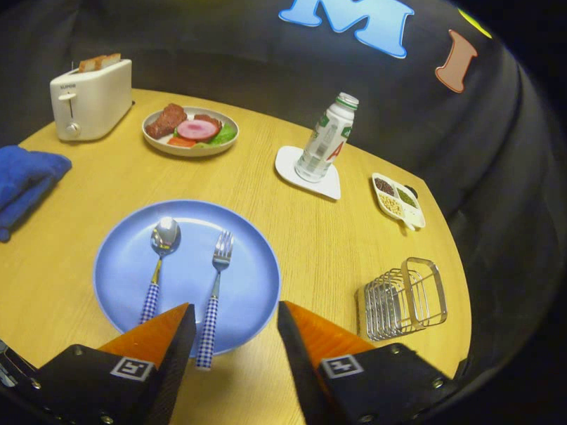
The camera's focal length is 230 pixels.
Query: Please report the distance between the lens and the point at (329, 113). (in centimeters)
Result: The point at (329, 113) sits about 34.7 cm away.
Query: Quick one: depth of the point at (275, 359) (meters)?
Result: 0.197 m from the camera.
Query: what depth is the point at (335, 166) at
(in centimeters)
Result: It's about 51.8 cm away.
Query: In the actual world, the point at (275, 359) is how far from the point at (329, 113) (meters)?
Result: I get 0.402 m.
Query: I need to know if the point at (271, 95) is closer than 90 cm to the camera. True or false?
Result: true
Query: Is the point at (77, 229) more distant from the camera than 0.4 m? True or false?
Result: false
